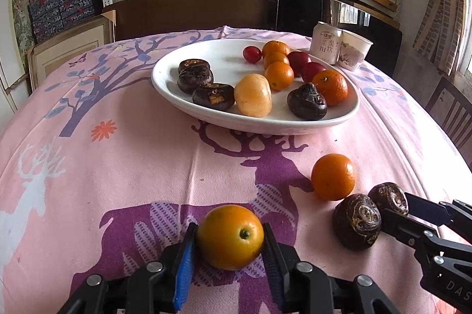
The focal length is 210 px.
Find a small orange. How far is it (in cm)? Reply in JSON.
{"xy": [230, 241], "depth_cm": 9.2}
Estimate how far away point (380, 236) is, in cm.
12.7
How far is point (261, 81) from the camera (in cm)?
16.8
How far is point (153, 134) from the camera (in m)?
0.182
